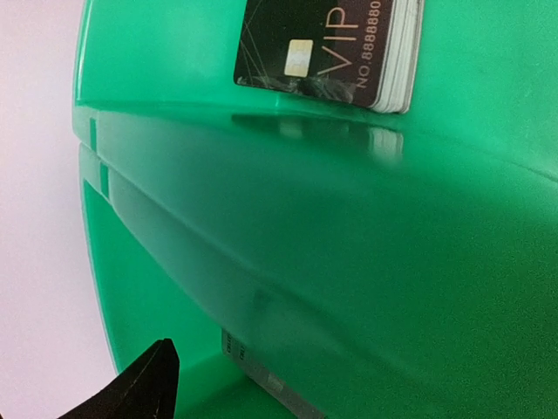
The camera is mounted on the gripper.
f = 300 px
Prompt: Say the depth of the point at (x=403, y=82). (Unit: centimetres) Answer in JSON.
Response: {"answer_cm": 6.9}

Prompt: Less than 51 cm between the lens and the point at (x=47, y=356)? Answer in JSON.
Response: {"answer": true}

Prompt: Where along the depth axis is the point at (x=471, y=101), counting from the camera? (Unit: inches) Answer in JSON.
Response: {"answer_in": 2.6}

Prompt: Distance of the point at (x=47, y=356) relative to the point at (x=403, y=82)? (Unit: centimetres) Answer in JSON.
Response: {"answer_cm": 40.0}

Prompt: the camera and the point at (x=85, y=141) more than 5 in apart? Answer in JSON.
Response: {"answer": false}

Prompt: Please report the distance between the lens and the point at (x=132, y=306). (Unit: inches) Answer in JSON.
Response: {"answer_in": 3.9}

